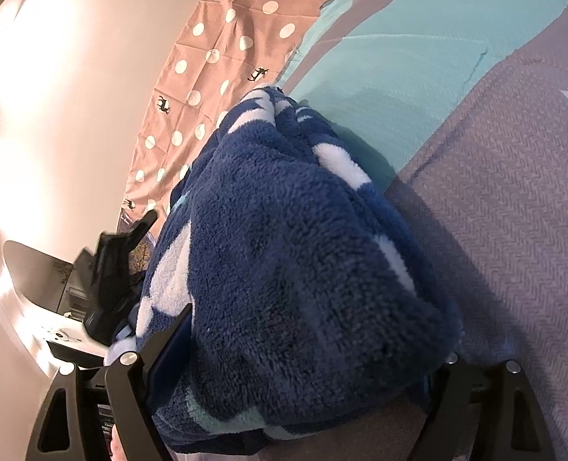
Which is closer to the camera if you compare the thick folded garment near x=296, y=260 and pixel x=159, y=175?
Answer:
The thick folded garment near x=296, y=260.
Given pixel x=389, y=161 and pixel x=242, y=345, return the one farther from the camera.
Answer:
Pixel x=389, y=161.
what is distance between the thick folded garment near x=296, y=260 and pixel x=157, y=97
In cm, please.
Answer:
~129.2 cm.
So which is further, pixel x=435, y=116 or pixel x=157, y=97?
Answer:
Pixel x=157, y=97.
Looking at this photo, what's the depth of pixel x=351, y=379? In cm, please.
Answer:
~5.9 cm.
